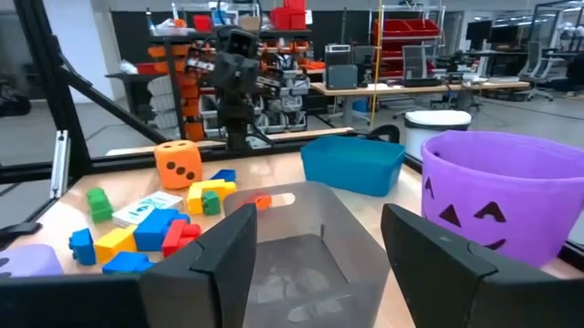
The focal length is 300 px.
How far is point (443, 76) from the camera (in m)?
2.60
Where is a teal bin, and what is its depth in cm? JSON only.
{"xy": [351, 163], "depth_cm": 53.2}
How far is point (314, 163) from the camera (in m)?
0.58
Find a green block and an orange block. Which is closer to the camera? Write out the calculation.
Green block: at (212, 206), depth: about 48.3 cm
Orange block: at (177, 155), depth: about 56.2 cm
Comparison: 48.3 < 56.2
Closer to the camera: green block
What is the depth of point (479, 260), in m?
0.06
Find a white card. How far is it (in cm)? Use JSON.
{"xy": [130, 215], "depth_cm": 45.8}
